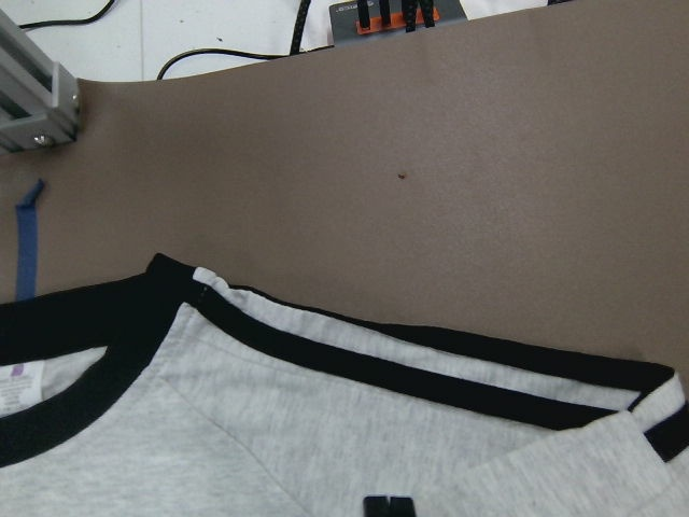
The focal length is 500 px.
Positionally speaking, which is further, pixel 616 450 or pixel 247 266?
pixel 247 266

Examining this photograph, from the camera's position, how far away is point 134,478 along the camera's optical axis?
0.671 ft

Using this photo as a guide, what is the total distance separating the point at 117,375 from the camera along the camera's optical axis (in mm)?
217

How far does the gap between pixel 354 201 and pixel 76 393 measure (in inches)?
5.90

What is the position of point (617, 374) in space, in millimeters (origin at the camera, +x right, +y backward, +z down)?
(107, -195, 46)

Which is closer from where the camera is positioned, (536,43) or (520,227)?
(520,227)

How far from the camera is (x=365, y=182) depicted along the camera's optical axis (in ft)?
0.776

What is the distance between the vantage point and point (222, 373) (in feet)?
0.698

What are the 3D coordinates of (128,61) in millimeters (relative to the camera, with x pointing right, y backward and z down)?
(-175, -401, -157)

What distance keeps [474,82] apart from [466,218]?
0.072 metres

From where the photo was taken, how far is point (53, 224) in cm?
24.5

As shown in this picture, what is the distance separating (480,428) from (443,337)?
0.038 meters

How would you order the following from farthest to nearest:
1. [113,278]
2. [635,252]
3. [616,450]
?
[113,278]
[635,252]
[616,450]

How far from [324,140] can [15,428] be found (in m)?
0.189

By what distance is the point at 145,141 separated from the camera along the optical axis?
0.253 meters

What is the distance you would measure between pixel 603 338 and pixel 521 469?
0.068 m

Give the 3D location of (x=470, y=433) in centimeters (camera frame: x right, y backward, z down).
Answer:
(4.8, -19.1, 6.8)

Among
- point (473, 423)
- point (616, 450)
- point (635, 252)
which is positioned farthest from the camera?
point (635, 252)

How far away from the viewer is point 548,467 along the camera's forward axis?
0.172 metres

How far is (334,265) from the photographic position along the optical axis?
227 mm

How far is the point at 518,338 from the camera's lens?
208 millimetres

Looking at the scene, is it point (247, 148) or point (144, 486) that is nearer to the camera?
point (144, 486)
